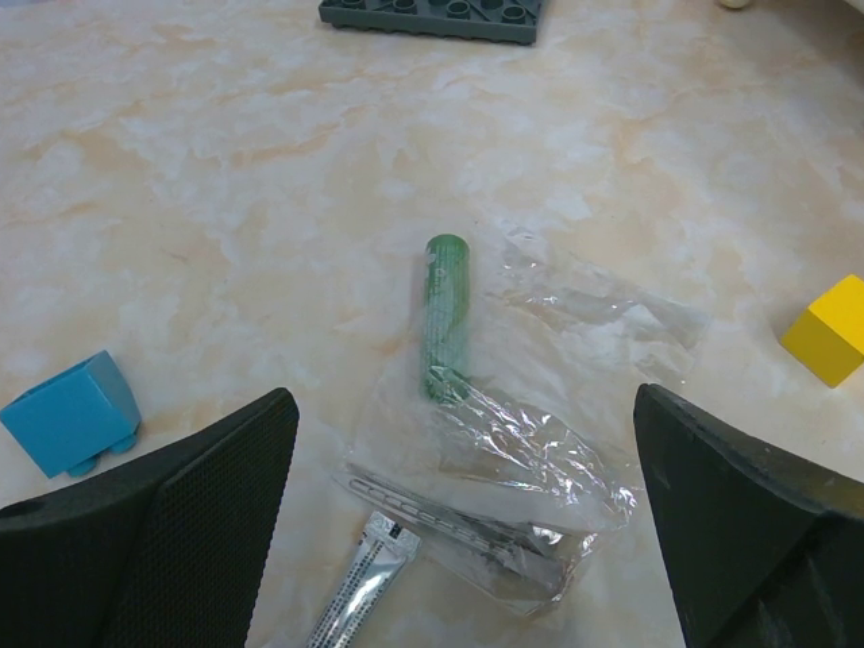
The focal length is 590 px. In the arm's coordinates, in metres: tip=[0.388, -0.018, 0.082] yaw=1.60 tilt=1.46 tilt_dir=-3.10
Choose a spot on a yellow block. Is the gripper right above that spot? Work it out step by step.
Yellow block: at (849, 323)
Where the gripper would land: (479, 481)
Error right in the picture ≈ 0.128 m
Error up in the picture ≈ 0.043 m
Picture right, in the arm's axes = (cos(yaw), sin(yaw)) = (cos(1.60), sin(1.60)) = (-0.029, 1.000)
Picture up, in the arm's axes = (-sin(yaw), cos(yaw)) = (-1.000, -0.029)
Move = error right * picture right + error up * picture up = 0.128 * (-0.029, 1.000) + 0.043 * (-1.000, -0.029) = (-0.047, 0.127) m
New position = tip + move = (0.388, -0.018) + (-0.047, 0.127) = (0.341, 0.109) m
Length of the move = sqrt((-0.047)^2 + 0.127^2) = 0.135 m
Lined up (within 0.02 m)? 0.135 >= 0.02, so no
